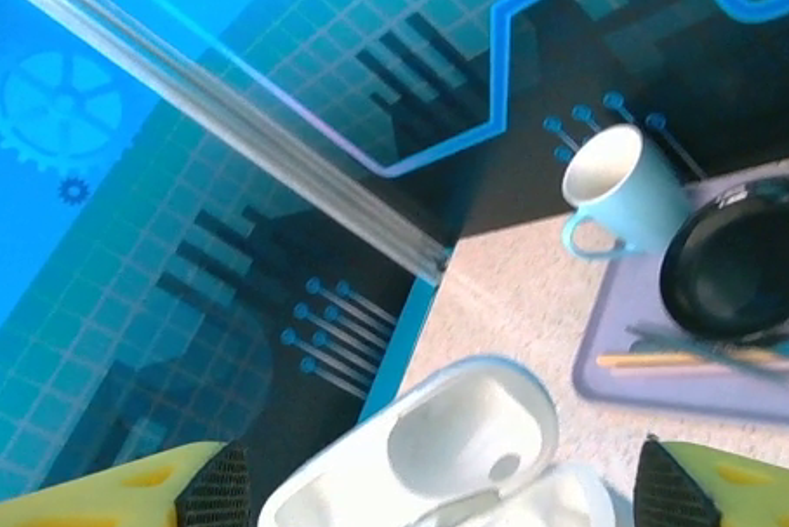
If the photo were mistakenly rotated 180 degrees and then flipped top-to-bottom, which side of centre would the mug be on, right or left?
Left.

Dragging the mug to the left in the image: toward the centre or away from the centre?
Toward the centre.

